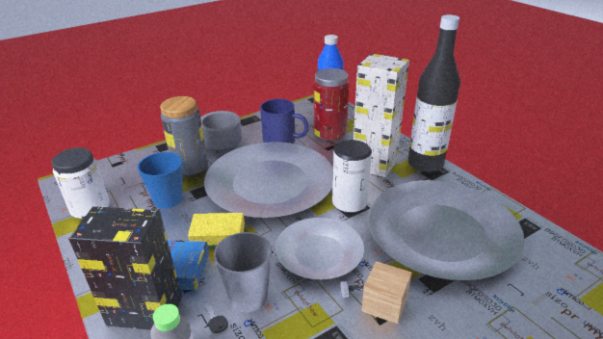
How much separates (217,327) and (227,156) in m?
0.433

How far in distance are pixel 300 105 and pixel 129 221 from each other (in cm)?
71.6

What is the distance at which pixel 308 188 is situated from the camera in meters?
0.910

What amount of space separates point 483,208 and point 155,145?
0.715 metres

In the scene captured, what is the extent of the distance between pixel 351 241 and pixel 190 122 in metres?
0.386

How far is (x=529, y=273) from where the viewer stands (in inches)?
28.50

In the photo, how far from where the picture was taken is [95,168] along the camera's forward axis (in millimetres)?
827

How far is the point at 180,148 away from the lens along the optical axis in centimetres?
91.9

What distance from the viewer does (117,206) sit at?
34.75 inches

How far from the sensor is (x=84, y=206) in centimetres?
83.3

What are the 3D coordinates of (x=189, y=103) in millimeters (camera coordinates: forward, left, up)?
(905, 219, 128)

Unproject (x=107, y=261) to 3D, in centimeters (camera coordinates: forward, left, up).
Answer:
(57.3, 24.4, -11.5)

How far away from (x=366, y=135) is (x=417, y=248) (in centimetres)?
25.7

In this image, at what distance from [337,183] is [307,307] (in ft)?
0.795

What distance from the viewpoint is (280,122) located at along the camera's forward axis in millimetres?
1012

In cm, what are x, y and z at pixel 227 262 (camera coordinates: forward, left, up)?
(67.5, 10.9, -13.7)

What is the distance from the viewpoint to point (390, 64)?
2.794 ft

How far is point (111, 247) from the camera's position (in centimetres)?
55.8
